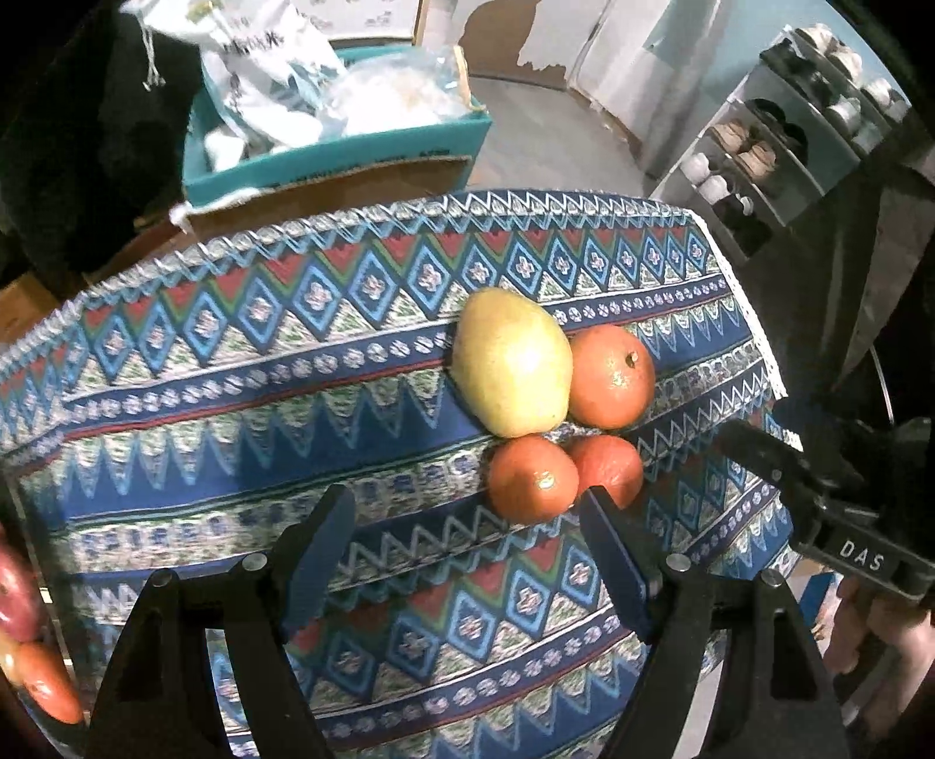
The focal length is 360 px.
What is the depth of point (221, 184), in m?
0.241
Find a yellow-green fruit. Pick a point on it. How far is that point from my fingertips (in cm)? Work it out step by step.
Where the fingertips would meet: at (464, 487), depth ≈ 13.1 cm
Yellow-green fruit: at (511, 362), depth ≈ 16.6 cm
Ahead = object depth − fingertip depth = 16.6 − 13.1 = 3.5 cm
Right of the fingertips ≈ 2.2 cm
Down from the fingertips ≈ -4.9 cm
Total distance = √(ahead² + right² + down²) = √(3.5² + 2.2² + (-4.9)²) = 6.4 cm
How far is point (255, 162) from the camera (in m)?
0.242
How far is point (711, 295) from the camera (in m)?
0.290
